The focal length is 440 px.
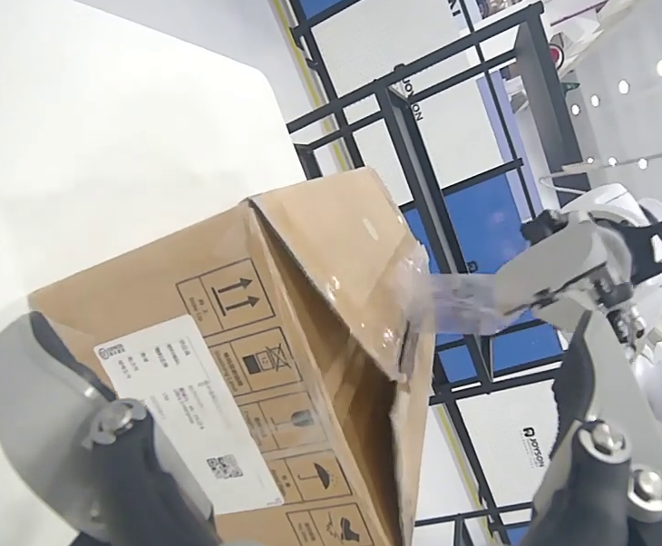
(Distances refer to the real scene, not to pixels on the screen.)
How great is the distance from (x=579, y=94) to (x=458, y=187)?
370.5 centimetres

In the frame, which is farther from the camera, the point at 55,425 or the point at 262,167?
the point at 262,167

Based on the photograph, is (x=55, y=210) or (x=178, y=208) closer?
(x=55, y=210)

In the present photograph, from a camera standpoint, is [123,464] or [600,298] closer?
[123,464]

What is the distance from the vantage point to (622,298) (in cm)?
24.0

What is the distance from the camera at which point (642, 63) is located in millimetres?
4593

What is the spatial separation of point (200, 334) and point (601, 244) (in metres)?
0.235

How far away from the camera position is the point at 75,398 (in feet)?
0.267

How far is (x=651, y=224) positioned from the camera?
0.942 feet

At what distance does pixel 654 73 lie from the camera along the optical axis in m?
4.474

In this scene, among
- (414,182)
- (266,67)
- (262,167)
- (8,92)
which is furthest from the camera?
(266,67)

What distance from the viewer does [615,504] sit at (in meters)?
0.066

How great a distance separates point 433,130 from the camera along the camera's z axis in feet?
9.289

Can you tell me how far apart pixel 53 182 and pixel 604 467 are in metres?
0.346

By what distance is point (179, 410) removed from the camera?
0.231m

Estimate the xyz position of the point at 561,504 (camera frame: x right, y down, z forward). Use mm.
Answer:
(39, 39, 68)

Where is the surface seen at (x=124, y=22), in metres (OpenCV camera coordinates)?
(-0.198, -0.241, 0.435)

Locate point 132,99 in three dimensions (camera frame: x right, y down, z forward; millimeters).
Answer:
(-179, -157, 411)

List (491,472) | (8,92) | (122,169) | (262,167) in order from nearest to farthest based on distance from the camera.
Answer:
(8,92) < (122,169) < (262,167) < (491,472)

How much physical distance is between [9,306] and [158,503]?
0.239 m

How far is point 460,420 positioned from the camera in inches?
123.00

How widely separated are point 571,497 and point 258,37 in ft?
9.129

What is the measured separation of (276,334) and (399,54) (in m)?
3.050
